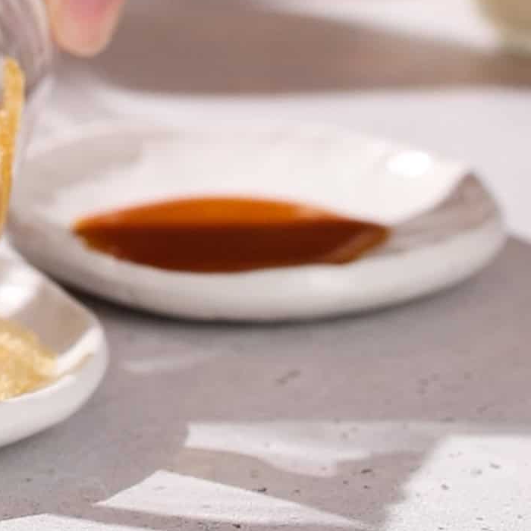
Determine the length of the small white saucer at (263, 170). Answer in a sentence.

From one end to the other, the small white saucer at (263, 170) is roughly 10.8 cm.

